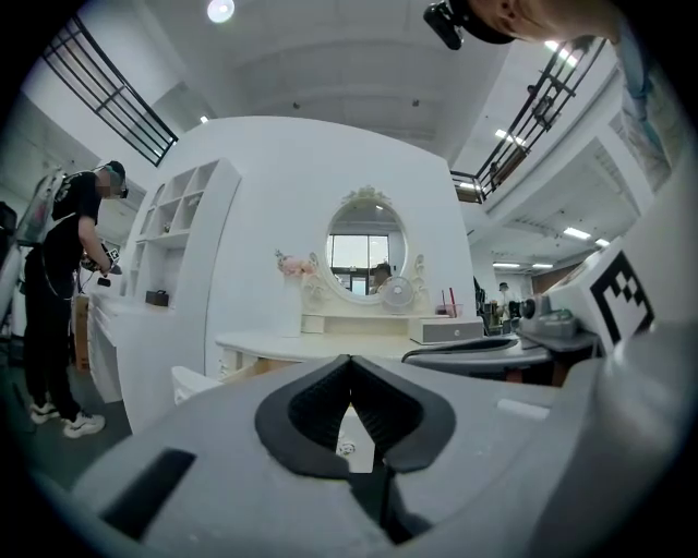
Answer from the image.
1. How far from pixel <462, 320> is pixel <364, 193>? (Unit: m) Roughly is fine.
0.85
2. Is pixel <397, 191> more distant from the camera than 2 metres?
no
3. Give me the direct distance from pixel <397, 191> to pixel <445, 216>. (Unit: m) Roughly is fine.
0.35
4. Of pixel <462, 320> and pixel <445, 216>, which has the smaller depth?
pixel <462, 320>
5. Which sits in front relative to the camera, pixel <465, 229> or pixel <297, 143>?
pixel <465, 229>
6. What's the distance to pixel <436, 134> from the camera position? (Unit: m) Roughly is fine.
3.77
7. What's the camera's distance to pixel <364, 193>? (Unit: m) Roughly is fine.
0.94
